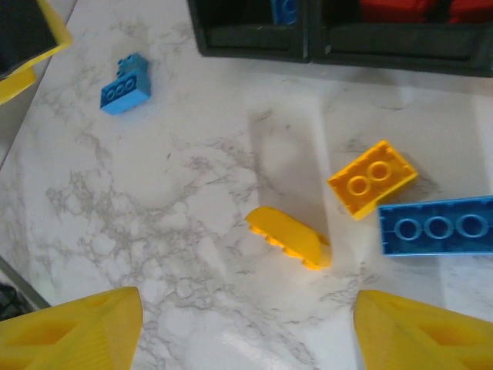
Q1. Would you say the claw sits to the left of the yellow lego located at x=380, y=173? Write 1 for yes and 0 for no.
A1. 1

Q2. In the photo, do the fingertips sit to the right or to the left of the blue brick located at x=129, y=92?
A2. right

Q3. To bring the blue brick located at x=129, y=92 to the blue lego located at x=454, y=227, is the motion to the right or to the left in the image?
A3. right

Q4. In the camera image, is the blue lego located at x=454, y=227 up or down from the blue brick located at x=129, y=92?
A4. down

Q5. Does the yellow lego located at x=380, y=173 need to move down or up in the image so that it reaches the blue brick located at x=129, y=92?
A5. up

Q6. Relative to the camera, is the blue brick located at x=129, y=92 closer or farther than the yellow lego located at x=380, y=173?
A6. farther

